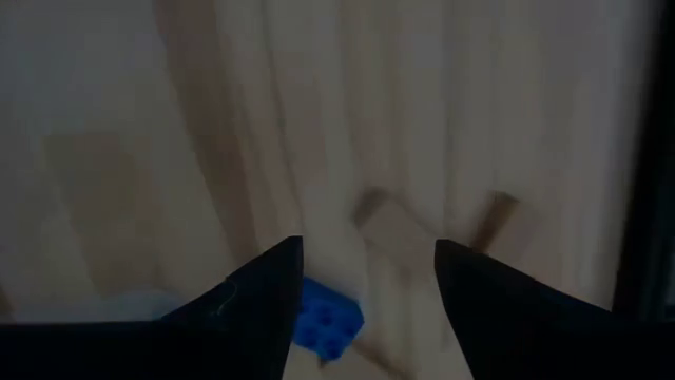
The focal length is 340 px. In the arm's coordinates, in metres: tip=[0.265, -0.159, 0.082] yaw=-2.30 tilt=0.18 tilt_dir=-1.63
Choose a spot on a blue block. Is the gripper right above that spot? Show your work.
Blue block: at (329, 322)
Where the gripper would land: (336, 185)
Error right in the picture ≈ -0.006 m
Error up in the picture ≈ -0.077 m
Picture right, in the arm's axes = (cos(yaw), sin(yaw)) = (cos(-2.30), sin(-2.30)) = (-0.666, -0.746)
Picture up, in the arm's axes = (-sin(yaw), cos(yaw)) = (0.746, -0.666)
Move = error right · picture right + error up · picture up = -0.006 · (-0.666, -0.746) + (-0.077) · (0.746, -0.666) = (-0.053, 0.056) m
New position = tip + move = (0.265, -0.159) + (-0.053, 0.056) = (0.212, -0.103) m
Length of the move = √((-0.053)² + 0.056²) = 0.077 m
Lined up (within 0.02 m)? 0.077 ≥ 0.02, so no
